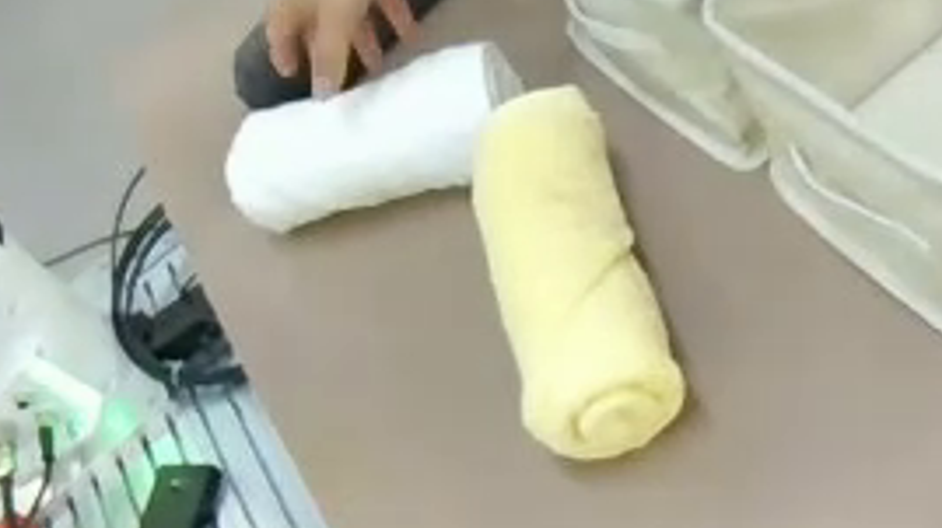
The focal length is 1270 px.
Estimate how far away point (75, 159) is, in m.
2.63
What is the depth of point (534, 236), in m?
0.69
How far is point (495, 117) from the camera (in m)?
0.76
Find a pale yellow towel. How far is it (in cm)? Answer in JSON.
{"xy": [604, 389], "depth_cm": 62.6}
